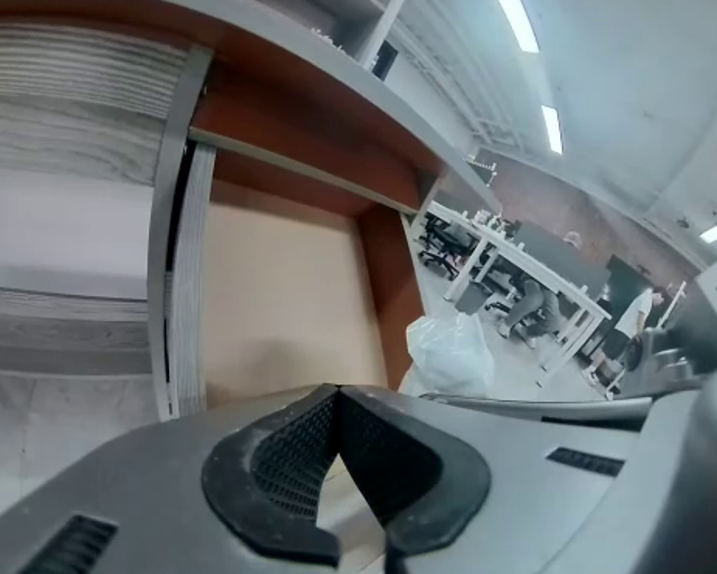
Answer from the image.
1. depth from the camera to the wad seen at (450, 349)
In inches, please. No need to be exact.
4 in
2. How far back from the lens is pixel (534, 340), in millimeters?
2275 mm
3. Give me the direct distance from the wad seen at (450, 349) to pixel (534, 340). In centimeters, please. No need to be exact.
294 cm
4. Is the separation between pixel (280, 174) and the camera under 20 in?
yes
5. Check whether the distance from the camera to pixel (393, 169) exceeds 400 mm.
no
